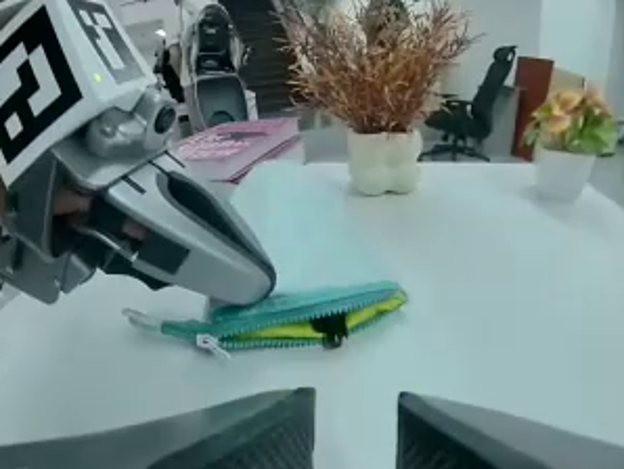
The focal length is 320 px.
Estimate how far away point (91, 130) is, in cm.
12.1
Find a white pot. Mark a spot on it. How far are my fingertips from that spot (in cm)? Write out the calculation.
Where the fingertips would meet: pixel (332, 393), depth ~ 10.7 cm
White pot: pixel (382, 162), depth ~ 38.1 cm
Ahead = object depth - fingertip depth = 38.1 - 10.7 = 27.4 cm
Right of the fingertips ~ 4.4 cm
Down from the fingertips ~ -15.5 cm
Distance = sqrt(ahead**2 + right**2 + down**2) = sqrt(27.4**2 + 4.4**2 + (-15.5)**2) = 31.8 cm
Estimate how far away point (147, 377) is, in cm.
17.8
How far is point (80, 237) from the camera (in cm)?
14.8
